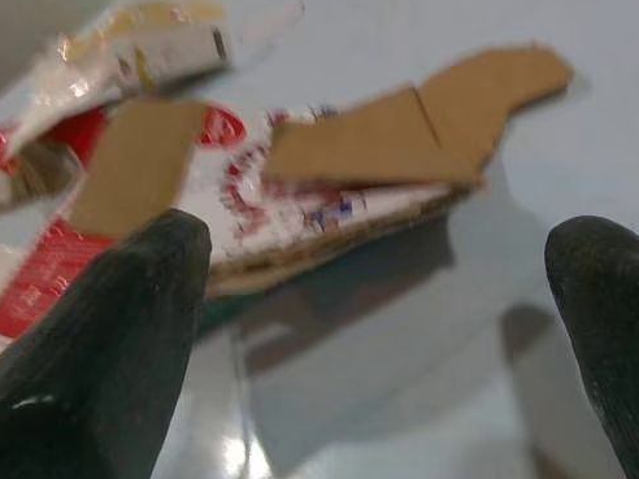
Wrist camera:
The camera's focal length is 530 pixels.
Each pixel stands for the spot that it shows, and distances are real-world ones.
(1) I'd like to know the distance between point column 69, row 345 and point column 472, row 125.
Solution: About 150 mm
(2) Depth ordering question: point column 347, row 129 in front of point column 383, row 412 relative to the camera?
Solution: No
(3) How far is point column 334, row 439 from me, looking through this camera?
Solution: About 134 mm
